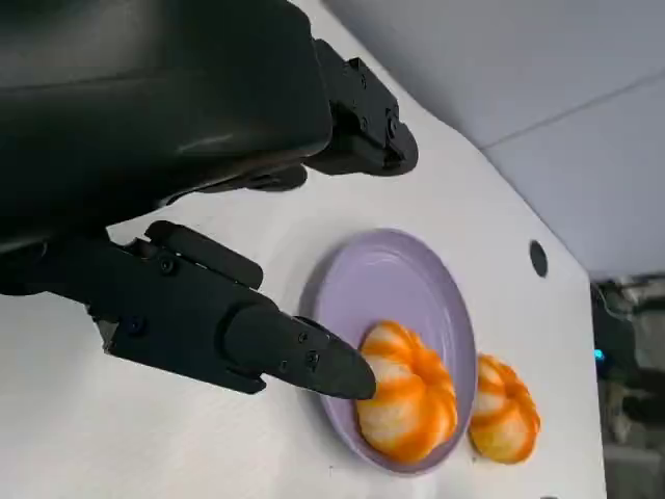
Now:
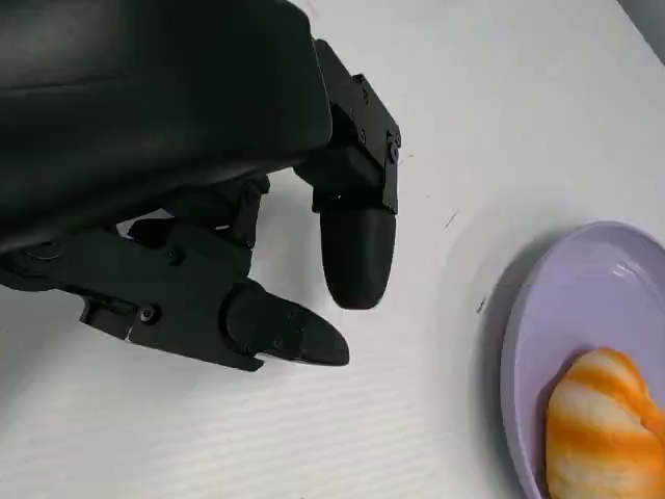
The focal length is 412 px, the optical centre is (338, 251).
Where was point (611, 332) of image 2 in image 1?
[388, 302]
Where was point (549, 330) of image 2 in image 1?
[343, 316]
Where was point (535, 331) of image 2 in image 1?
[333, 320]
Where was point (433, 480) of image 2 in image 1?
[279, 453]
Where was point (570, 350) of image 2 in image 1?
[361, 325]
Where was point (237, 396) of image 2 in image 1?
[105, 454]
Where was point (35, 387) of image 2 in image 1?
out of view
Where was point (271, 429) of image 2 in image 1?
[142, 467]
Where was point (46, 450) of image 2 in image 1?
out of view
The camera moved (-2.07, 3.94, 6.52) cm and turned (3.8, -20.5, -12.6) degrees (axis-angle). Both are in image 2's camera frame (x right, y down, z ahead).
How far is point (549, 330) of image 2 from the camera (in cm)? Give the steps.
Match in image 1: (343, 316)
Lens distortion: small
Without the rotation = (343, 316) rotated by (-3.8, 20.5, 12.6) degrees = (478, 366)
Parallax in x = 478 - 549 = -71 px
Pixels from centre = 478 - 338 = 140 px
Depth = (focal length × move right - pixels from centre × move ahead) / parallax = (412 × (-2.07) - 140 × 6.52) / (-71) = (-852.84 - 912.8) / (-71) = -1765.64 / (-71) = 24.9 cm
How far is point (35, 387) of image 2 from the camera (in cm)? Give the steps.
Match in image 1: out of view, so can't triangulate
Depth by eye ≈ 14.3 cm
